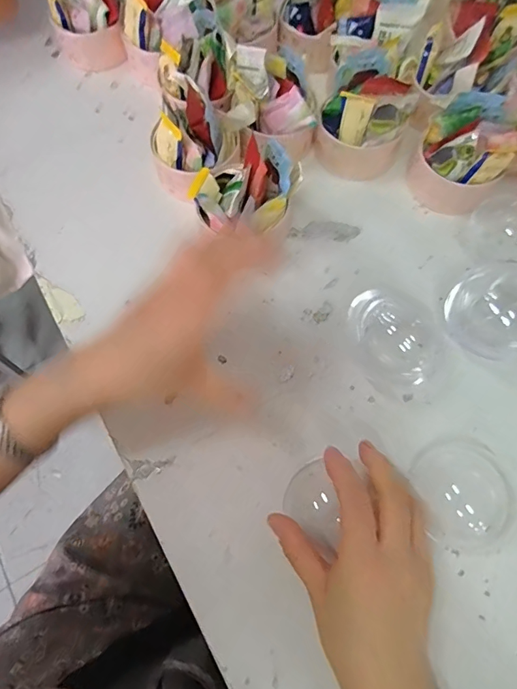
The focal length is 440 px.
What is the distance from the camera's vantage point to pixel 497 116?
1.282ft

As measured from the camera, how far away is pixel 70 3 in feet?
1.50

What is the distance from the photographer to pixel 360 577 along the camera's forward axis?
0.26m

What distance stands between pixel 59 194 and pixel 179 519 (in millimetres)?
334

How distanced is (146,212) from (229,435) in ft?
0.78

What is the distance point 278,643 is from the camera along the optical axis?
306 mm

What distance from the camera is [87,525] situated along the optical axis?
543 mm

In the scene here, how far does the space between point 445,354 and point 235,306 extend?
187 millimetres

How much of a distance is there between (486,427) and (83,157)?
0.46 meters

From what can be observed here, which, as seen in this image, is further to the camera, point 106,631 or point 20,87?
point 20,87

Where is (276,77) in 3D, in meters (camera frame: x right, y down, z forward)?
(0.017, -0.250, 0.412)

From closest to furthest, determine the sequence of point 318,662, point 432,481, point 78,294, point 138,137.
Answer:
point 318,662 → point 432,481 → point 78,294 → point 138,137

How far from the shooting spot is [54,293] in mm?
407

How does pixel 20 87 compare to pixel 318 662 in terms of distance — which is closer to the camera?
pixel 318 662

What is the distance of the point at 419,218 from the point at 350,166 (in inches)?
3.36

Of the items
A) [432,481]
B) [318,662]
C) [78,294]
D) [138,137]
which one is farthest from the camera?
[138,137]

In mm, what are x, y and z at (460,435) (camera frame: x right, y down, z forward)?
(161, 73, 352)

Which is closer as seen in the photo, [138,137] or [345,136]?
[345,136]

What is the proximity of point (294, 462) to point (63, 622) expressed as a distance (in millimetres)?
304

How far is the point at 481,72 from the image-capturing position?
42.3 cm

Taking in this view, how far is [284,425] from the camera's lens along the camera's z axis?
0.36 metres

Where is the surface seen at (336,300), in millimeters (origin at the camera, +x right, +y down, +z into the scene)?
(71, -40, 401)

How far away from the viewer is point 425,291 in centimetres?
40.3
